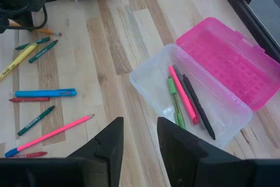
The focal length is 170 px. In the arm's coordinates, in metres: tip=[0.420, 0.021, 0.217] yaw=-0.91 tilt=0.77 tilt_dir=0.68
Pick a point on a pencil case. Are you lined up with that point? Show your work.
Pencil case: pixel (202, 88)
Where the gripper would land if it went straight down: (132, 152)
Error right in the image: about 0.153 m
Error up in the image: about 0.130 m
Image right, in the arm's axes = (cos(yaw), sin(yaw)) = (cos(-0.91), sin(-0.91)) = (0.614, -0.790)
Image up, in the arm's axes = (-sin(yaw), cos(yaw)) = (0.790, 0.614)
Move = error right * image right + error up * image up = 0.153 * (0.614, -0.790) + 0.130 * (0.790, 0.614) = (0.197, -0.041) m
Target = tip + move = (0.420, 0.021) + (0.197, -0.041) = (0.617, -0.020) m
Distance to move = sqrt(0.197^2 + (-0.041)^2) = 0.201 m
Lined up (within 0.02 m)? 0.201 >= 0.02, so no
